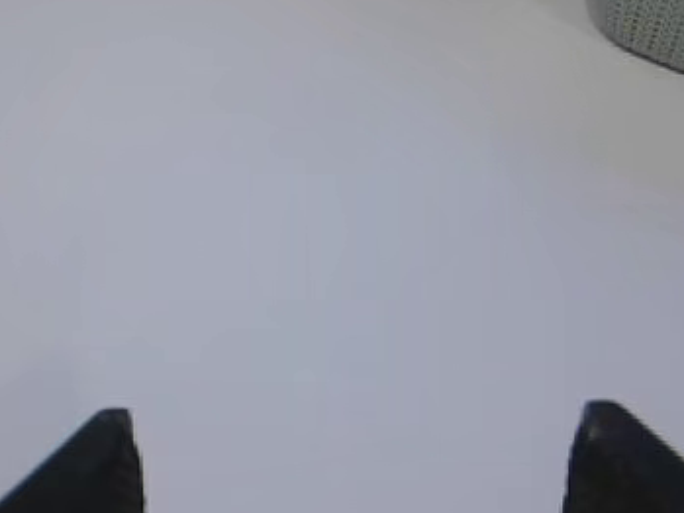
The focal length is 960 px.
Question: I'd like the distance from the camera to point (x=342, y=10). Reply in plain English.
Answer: Point (x=342, y=10) lies at roughly 498 millimeters from the camera.

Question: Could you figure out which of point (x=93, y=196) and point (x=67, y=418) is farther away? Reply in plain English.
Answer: Of point (x=93, y=196) and point (x=67, y=418), the more remote from the camera is point (x=93, y=196).

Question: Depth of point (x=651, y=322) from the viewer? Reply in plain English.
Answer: Point (x=651, y=322) appears at a camera distance of 392 millimeters.

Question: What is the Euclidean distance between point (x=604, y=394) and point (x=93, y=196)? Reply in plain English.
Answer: The 3D distance between point (x=604, y=394) and point (x=93, y=196) comes to 229 millimeters.

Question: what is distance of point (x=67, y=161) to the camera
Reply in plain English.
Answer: Point (x=67, y=161) is at a depth of 432 millimeters.

